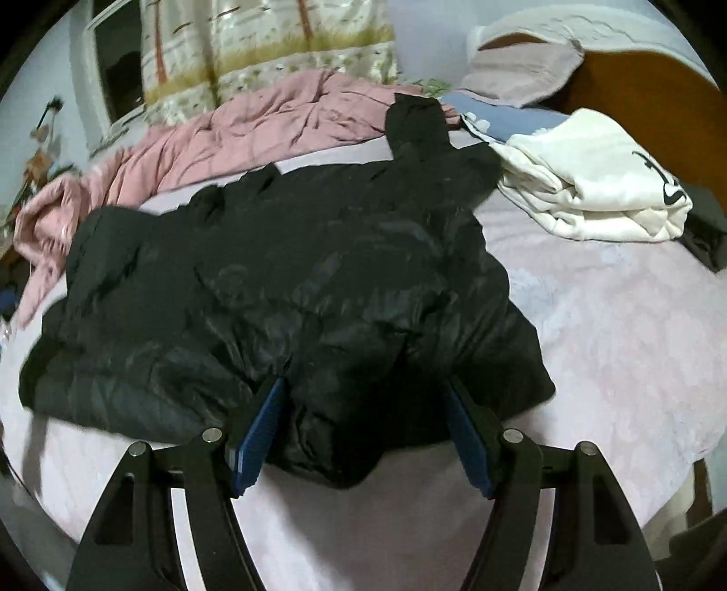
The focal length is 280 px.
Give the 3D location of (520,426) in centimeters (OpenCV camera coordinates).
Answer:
(8.0, 6.1, 11.6)

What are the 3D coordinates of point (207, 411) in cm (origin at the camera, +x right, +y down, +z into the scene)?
(-7.6, 5.2, 11.6)

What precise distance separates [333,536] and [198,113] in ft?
4.681

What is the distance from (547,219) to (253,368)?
0.315 metres

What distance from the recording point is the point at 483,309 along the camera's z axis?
12.8 centimetres

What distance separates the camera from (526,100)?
493mm

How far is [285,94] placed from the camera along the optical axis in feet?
2.062

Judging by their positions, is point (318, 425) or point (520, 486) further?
point (318, 425)

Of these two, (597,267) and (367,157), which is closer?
(597,267)

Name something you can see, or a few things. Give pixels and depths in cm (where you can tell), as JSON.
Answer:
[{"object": "folded white garment", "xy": [590, 191], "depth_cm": 19.0}, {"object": "jacket", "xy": [296, 272]}]

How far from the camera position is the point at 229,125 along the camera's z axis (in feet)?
1.999

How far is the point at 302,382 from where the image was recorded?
115 mm

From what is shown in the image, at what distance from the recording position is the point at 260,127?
0.551 m

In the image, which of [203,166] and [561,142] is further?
[203,166]

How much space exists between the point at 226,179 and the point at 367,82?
1.864 feet

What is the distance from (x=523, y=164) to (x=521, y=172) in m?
0.012

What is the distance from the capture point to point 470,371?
116 mm

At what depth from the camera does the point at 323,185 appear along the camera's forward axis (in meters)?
0.332
